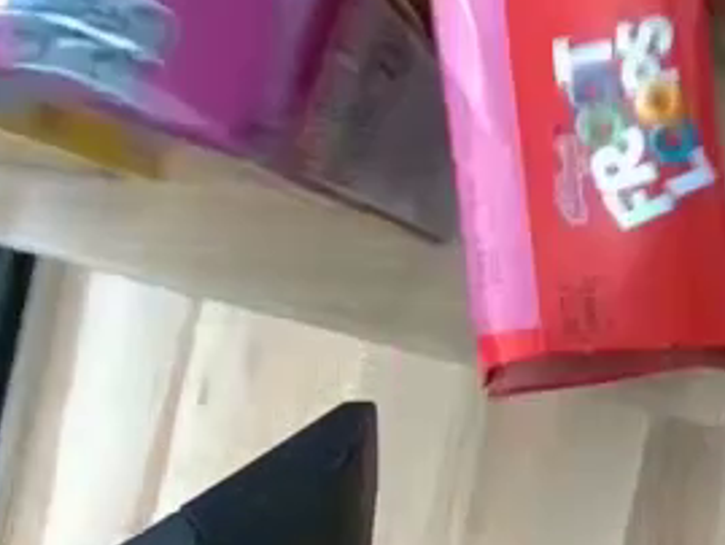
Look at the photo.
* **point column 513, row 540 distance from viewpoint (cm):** 39
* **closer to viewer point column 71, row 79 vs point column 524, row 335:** point column 524, row 335
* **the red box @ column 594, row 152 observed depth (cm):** 12
